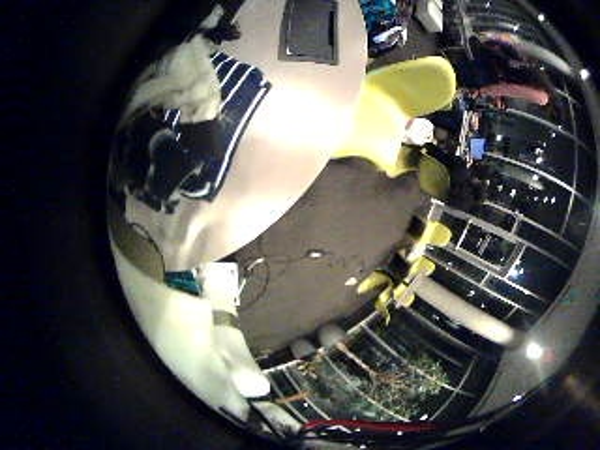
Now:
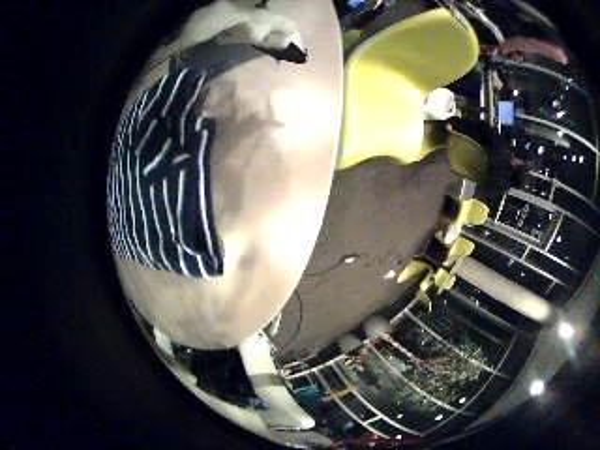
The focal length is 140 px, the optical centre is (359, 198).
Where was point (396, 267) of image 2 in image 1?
[358, 275]
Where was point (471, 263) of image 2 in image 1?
[430, 284]
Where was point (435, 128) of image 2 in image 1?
[412, 152]
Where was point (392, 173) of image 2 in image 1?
[367, 182]
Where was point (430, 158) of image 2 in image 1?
[402, 178]
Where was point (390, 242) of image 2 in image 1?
[356, 247]
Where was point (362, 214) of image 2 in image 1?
[335, 212]
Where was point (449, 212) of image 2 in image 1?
[413, 231]
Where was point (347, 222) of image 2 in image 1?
[321, 216]
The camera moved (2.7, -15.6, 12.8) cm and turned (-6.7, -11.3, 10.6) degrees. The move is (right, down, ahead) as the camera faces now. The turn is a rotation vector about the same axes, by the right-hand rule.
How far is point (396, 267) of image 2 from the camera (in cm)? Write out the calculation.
Match in image 1: (358, 275)
Lens distortion: too large to triangulate
Depth by eye ≈ 205.9 cm
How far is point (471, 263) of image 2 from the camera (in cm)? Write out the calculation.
Match in image 1: (430, 284)
Lens distortion: too large to triangulate
Depth by eye ≈ 255.8 cm
